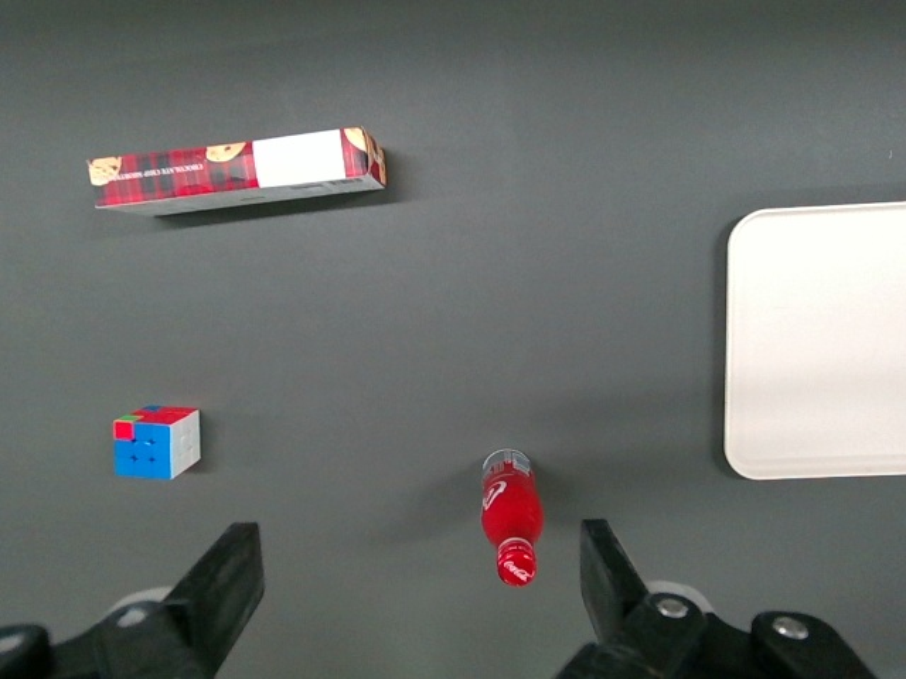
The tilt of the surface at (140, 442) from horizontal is 0°.
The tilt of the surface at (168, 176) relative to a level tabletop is 2°.
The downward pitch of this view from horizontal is 83°.
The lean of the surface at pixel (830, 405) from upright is 89°.
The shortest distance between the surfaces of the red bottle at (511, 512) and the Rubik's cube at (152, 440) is 286 mm.
